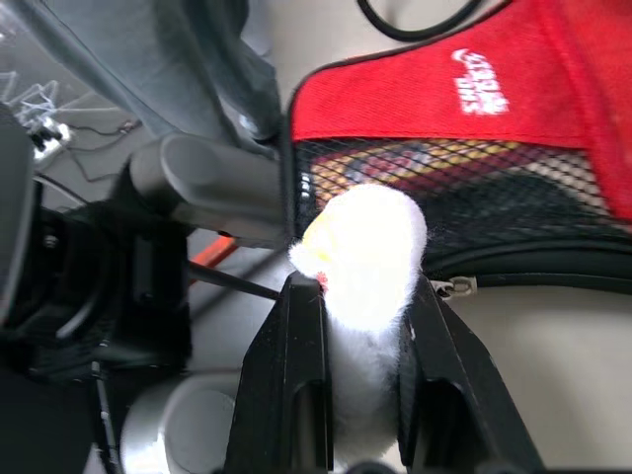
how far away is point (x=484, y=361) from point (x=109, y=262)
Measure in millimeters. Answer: That's roughly 231 millimeters.
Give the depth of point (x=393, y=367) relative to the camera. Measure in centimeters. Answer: The camera is 7.0 centimeters from point (x=393, y=367).
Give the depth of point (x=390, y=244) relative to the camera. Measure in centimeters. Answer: It's roughly 7.5 centimeters from the lens.
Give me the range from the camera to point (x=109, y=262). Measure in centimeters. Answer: Its depth is about 23.8 centimeters.
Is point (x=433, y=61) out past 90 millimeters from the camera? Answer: Yes
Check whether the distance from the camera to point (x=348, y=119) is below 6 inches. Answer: No
